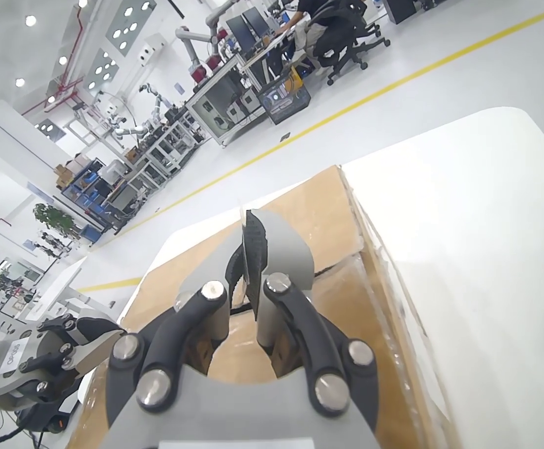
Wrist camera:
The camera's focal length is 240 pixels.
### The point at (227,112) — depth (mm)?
3545 mm

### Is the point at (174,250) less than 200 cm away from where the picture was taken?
Yes

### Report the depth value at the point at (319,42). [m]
2.731 m

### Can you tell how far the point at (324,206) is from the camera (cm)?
19.4 cm

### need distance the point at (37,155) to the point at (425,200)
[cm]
645.3 cm

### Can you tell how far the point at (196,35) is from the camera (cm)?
309.2 cm

